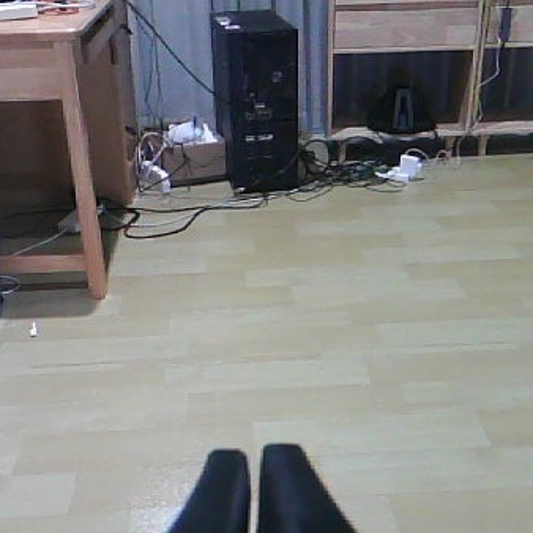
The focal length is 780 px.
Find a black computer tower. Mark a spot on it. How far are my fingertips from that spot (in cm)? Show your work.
Where the fingertips would meet: at (257, 500), depth ≈ 12.0 cm
Black computer tower: at (253, 40), depth ≈ 267.7 cm
Ahead = object depth - fingertip depth = 267.7 - 12.0 = 255.7 cm
Right of the fingertips ≈ -1.0 cm
Down from the fingertips ≈ -93.9 cm
Straight-line distance = √(ahead² + right² + down²) = √(255.7² + (-1.0)² + (-93.9)²) = 272.4 cm
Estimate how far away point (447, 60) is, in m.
3.362
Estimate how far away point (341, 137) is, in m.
3.216
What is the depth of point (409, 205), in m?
2.780
